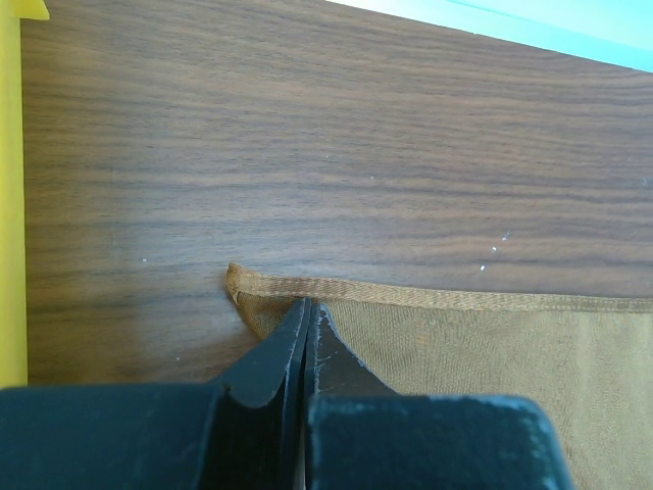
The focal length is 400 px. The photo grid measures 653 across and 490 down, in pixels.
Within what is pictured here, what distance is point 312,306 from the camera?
14.2 centimetres

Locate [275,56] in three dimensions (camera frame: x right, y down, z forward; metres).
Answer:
(-0.025, -0.085, 0.175)

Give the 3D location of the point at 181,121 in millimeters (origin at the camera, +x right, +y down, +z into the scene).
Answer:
(-59, -49, 154)

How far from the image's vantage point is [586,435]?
0.19 metres

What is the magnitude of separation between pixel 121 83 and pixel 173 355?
0.10m

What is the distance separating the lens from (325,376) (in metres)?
0.08

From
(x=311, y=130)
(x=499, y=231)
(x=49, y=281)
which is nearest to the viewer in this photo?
(x=49, y=281)

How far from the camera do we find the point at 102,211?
138 millimetres

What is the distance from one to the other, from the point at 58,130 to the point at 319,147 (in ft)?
0.32

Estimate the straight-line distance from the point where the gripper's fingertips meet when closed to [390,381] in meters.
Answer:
0.04

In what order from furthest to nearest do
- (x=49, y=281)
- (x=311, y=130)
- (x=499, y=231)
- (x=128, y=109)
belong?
(x=499, y=231)
(x=311, y=130)
(x=128, y=109)
(x=49, y=281)

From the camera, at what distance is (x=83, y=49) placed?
14.8cm

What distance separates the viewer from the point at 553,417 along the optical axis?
18.3 centimetres

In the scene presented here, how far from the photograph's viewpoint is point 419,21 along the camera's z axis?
20.9 cm

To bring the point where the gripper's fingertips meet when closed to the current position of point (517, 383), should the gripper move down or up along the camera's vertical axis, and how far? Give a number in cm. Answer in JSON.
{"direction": "down", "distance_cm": 3.7}

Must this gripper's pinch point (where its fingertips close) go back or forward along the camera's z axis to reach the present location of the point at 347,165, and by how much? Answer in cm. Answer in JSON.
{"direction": "forward", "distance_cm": 2.7}

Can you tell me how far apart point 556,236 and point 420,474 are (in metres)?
0.21

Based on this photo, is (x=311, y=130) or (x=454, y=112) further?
(x=454, y=112)

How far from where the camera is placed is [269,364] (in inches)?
3.49

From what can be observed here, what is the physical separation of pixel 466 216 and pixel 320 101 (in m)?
0.09

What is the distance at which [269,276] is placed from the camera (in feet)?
0.50

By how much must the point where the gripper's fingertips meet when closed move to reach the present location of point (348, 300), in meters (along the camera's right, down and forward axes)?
(0.014, -0.003, 0.013)

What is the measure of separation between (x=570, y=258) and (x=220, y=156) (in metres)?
0.18

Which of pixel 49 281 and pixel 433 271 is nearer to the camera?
pixel 49 281

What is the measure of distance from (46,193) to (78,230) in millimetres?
16

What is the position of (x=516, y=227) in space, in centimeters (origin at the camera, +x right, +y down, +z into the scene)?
(9.3, -1.1, 20.1)
